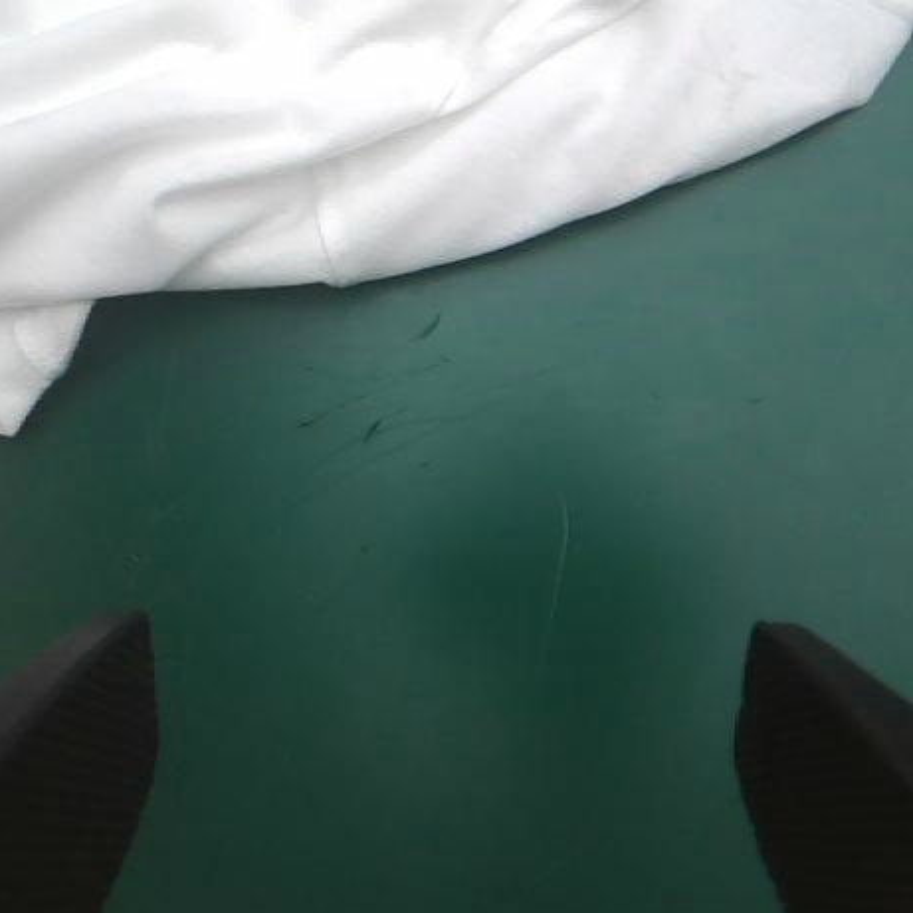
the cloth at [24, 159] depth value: 241 mm
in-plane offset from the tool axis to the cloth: 103 mm left; 50 mm up
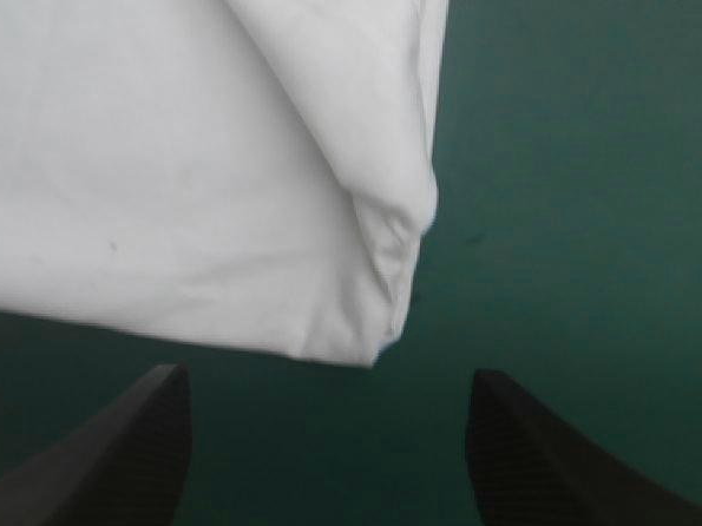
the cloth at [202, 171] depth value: 214 mm
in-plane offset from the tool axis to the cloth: 46 mm left; 27 mm up
